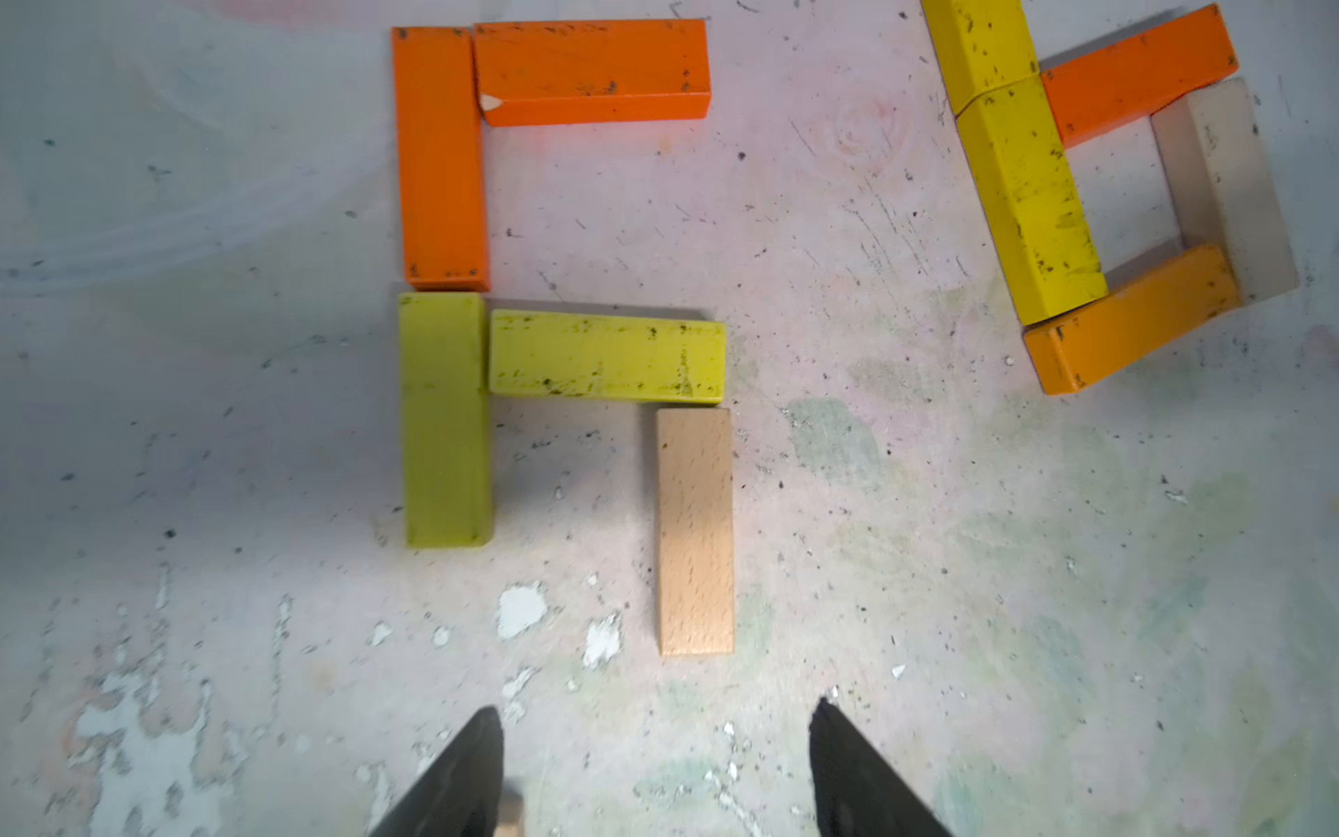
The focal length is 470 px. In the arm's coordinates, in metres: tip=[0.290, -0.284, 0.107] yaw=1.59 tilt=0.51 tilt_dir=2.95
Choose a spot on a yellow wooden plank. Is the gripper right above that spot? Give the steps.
Yellow wooden plank: pixel (443, 321)
Where the gripper would land: (629, 585)
Offset right in the picture ≈ -0.068 m
Offset up in the picture ≈ 0.096 m
Picture right, in the arm's axes = (cos(yaw), sin(yaw)) = (cos(1.59), sin(1.59)) = (-0.019, 1.000)
Picture up, in the arm's axes = (-sin(yaw), cos(yaw)) = (-1.000, -0.019)
Move = offset right * picture right + offset up * picture up = -0.068 * (-0.019, 1.000) + 0.096 * (-1.000, -0.019) = (-0.095, -0.070) m
Target = tip + move = (0.290, -0.284) + (-0.095, -0.070) = (0.195, -0.354) m
Length of the move = sqrt((-0.095)^2 + (-0.070)^2) = 0.118 m
Lined up (within 0.02 m)? 0.118 >= 0.02, so no
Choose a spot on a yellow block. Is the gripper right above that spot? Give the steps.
Yellow block: pixel (579, 356)
Where the gripper would land: (629, 585)
Offset right in the picture ≈ -0.019 m
Offset up in the picture ≈ 0.084 m
Picture right, in the arm's axes = (cos(yaw), sin(yaw)) = (cos(1.59), sin(1.59)) = (-0.019, 1.000)
Picture up, in the arm's axes = (-sin(yaw), cos(yaw)) = (-1.000, -0.019)
Move = offset right * picture right + offset up * picture up = -0.019 * (-0.019, 1.000) + 0.084 * (-1.000, -0.019) = (-0.084, -0.021) m
Target = tip + move = (0.290, -0.284) + (-0.084, -0.021) = (0.206, -0.305) m
Length of the move = sqrt((-0.084)^2 + (-0.021)^2) = 0.087 m
Lined up (within 0.02 m)? 0.087 >= 0.02, so no
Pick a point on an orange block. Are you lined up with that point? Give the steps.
Orange block: pixel (579, 71)
Where the gripper would land: (629, 585)
Offset right in the picture ≈ -0.018 m
Offset up in the picture ≈ 0.185 m
Picture right, in the arm's axes = (cos(yaw), sin(yaw)) = (cos(1.59), sin(1.59)) = (-0.019, 1.000)
Picture up, in the arm's axes = (-sin(yaw), cos(yaw)) = (-1.000, -0.019)
Move = offset right * picture right + offset up * picture up = -0.018 * (-0.019, 1.000) + 0.185 * (-1.000, -0.019) = (-0.185, -0.022) m
Target = tip + move = (0.290, -0.284) + (-0.185, -0.022) = (0.105, -0.306) m
Length of the move = sqrt((-0.185)^2 + (-0.022)^2) = 0.186 m
Lined up (within 0.02 m)? 0.186 >= 0.02, so no
